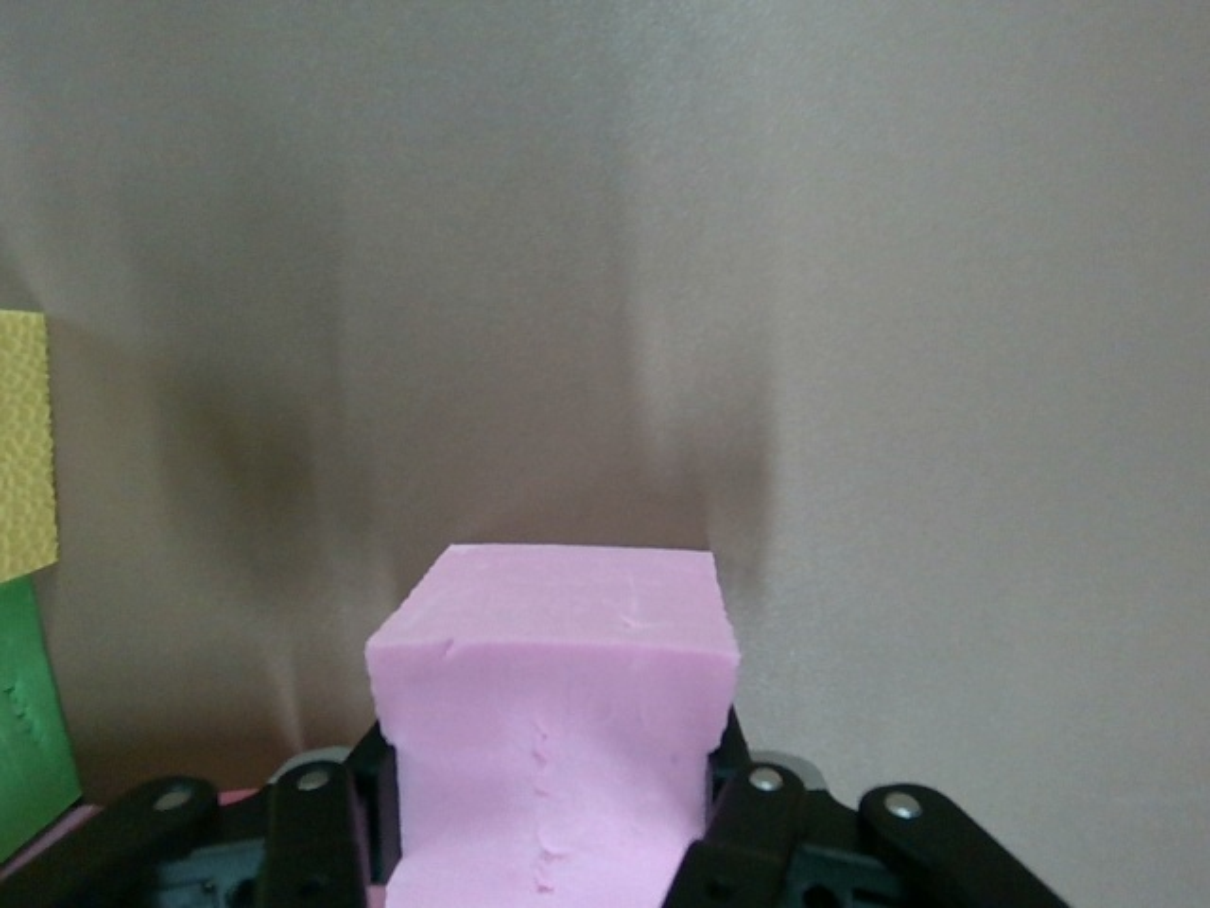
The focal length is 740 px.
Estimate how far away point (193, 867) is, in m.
0.10
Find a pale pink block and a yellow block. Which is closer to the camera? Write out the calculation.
Pale pink block: at (553, 681), depth ~ 12.8 cm
Yellow block: at (27, 468), depth ~ 16.5 cm
Compare the depths: 12.8 < 16.5
Answer: pale pink block
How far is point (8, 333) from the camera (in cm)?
15.8
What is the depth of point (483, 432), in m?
0.17
